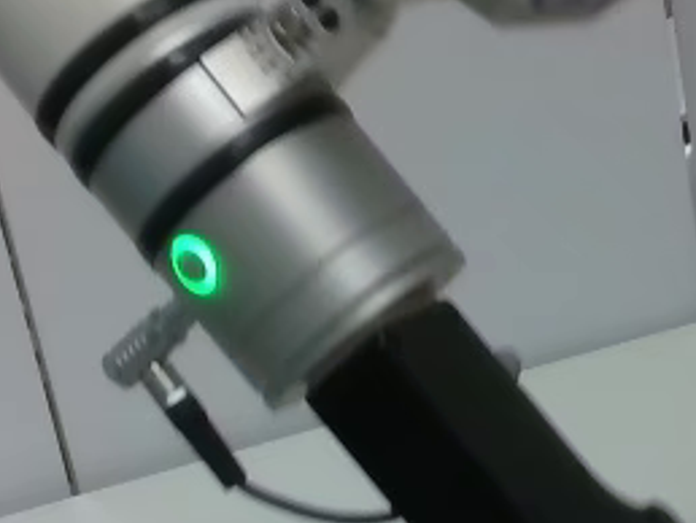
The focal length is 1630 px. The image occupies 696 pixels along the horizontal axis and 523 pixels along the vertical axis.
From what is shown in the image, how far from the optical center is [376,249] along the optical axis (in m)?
0.344

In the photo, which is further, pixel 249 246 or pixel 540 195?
pixel 540 195

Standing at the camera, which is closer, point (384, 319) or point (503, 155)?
point (384, 319)

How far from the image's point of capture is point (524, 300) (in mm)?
990

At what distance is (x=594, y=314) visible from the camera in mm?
1009

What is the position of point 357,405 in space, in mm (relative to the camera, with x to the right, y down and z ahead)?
(2, 30, 343)

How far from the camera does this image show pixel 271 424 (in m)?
0.940

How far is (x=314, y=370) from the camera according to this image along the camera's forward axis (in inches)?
13.55

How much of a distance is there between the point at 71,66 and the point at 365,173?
65 millimetres

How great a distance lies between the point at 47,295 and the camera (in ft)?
2.909

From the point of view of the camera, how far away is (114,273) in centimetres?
89.8

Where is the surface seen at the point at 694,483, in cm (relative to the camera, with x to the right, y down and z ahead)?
(15.5, 9.9, 71.8)

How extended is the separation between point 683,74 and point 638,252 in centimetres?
11.2

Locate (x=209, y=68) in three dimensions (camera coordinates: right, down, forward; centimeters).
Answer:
(-2.9, -4.0, 35.2)

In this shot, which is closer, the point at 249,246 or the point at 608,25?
the point at 249,246

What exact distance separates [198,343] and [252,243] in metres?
0.582

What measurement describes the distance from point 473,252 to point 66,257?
9.39 inches

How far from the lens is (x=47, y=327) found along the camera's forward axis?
0.889 metres

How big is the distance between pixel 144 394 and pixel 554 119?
29.1 centimetres

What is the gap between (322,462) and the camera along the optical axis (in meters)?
0.870

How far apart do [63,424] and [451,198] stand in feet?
0.842
